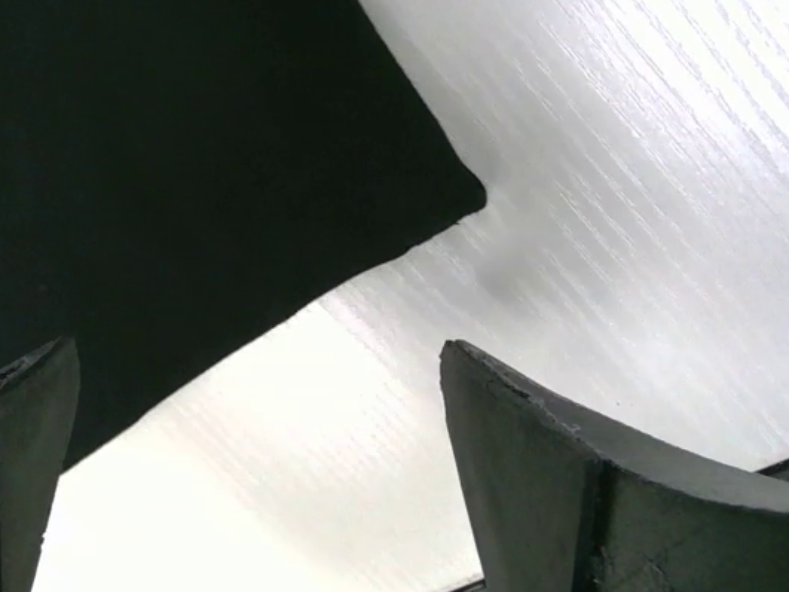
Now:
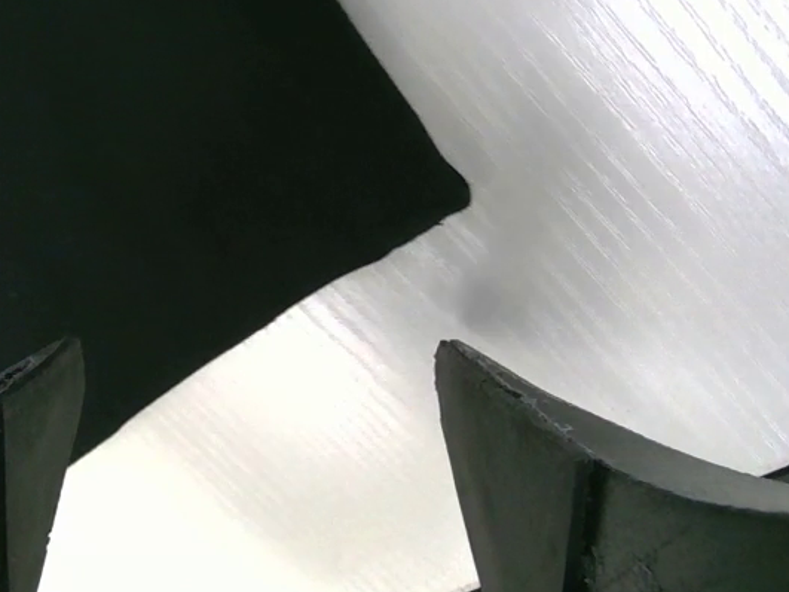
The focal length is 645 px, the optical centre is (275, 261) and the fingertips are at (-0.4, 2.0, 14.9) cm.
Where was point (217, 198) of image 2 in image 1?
[243, 196]
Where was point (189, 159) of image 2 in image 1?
[217, 160]
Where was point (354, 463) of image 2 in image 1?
[367, 454]
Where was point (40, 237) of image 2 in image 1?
[71, 233]
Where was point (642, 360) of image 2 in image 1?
[646, 357]
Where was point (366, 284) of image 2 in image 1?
[383, 281]
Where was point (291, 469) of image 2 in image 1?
[306, 460]
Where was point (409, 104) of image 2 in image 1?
[428, 109]
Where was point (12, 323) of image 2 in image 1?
[39, 315]
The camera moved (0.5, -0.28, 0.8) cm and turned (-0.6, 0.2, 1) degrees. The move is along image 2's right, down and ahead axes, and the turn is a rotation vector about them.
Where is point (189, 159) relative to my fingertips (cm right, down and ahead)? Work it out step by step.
In image 1: (217, 160)
Lens distortion: small
With the camera's turn undone = (217, 160) rotated by (0.6, -0.2, -1) degrees = (213, 154)
Disparity in x = 213 - 189 = 24 px
Pixels from centre = 213 - 275 = -62 px
Depth = (focal length × move right - pixels from centre × move ahead) / disparity = (645 × 0.5 - (-62) × 0.8) / 24 = (322.5 - (-49.6)) / 24 = 372.1 / 24 = 15.5 cm
Right of the camera = (x - centre x) × depth / focal length = (189 - 275) × 15.5 / 645 = -2.1 cm
Down from the camera = (y - centre y) × depth / focal length = (159 - 261) × 15.5 / 645 = -2.5 cm
From the fingertips = (right, down, depth) - fingertips = (-2.1, -2.5, 15.5) - (-0.4, 2.0, 14.9) = (-1.7, -4.5, 0.6) cm
Would the fingertips close on that exact spot? no
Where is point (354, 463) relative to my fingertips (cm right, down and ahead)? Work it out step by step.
In image 1: (367, 454)
Lens distortion: small
With the camera's turn undone = (367, 454) rotated by (0.6, -0.2, -1) degrees = (368, 445)
Disparity in y = 445 - 463 = -18 px
Pixels from centre = 445 - 261 = 184 px
Depth = (focal length × move down - pixels from centre × move ahead) / disparity = (645 × (-0.28) - 184 × 0.8) / (-18) = (-180.6 - 147.2) / (-18) = -327.8 / (-18) = 18.2 cm
Right of the camera = (x - centre x) × depth / focal length = (354 - 275) × 18.2 / 645 = 2.2 cm
Down from the camera = (y - centre y) × depth / focal length = (463 - 261) × 18.2 / 645 = 5.7 cm
From the fingertips = (right, down, depth) - fingertips = (2.2, 5.7, 18.2) - (-0.4, 2.0, 14.9) = (2.6, 3.7, 3.3) cm
Would the fingertips close on that exact spot? no
